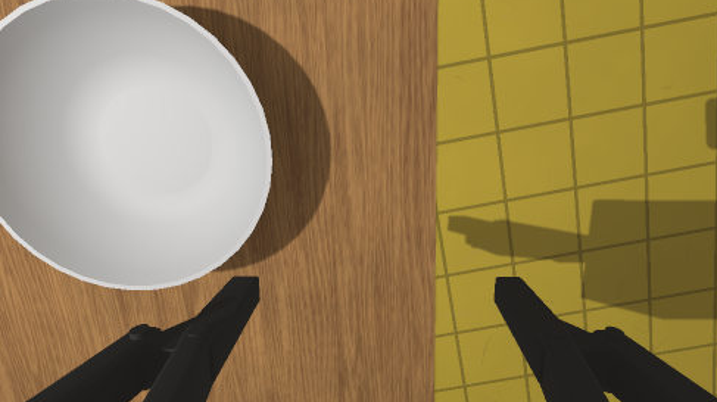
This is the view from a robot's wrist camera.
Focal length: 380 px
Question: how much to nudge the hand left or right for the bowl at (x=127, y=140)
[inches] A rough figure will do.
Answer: 6 inches to the left.

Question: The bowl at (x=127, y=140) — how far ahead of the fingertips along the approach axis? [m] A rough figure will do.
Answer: Approx. 0.12 meters.

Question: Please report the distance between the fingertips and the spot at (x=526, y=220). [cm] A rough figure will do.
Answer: Approx. 17 centimeters.

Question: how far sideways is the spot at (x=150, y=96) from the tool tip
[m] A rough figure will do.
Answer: 0.14 meters to the left.

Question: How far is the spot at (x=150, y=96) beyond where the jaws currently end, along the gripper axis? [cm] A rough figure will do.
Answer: Approx. 12 centimeters.

